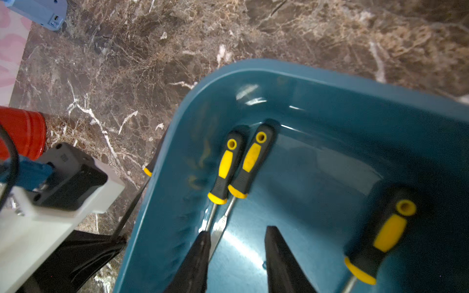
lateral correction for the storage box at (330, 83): Right
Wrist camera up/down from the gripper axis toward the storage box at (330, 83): Up
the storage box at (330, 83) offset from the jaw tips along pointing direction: 1.7 cm
